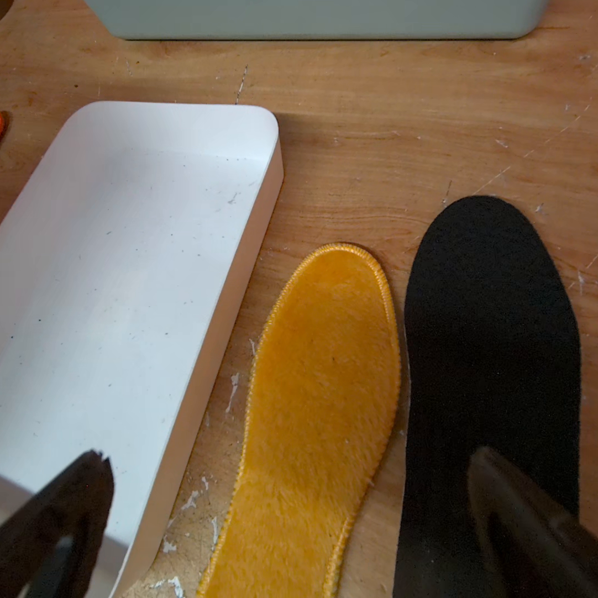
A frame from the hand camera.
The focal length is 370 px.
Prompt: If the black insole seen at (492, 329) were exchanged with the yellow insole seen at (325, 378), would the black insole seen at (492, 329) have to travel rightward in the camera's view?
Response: no

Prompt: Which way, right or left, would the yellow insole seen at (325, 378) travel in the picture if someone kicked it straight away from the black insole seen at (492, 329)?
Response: left

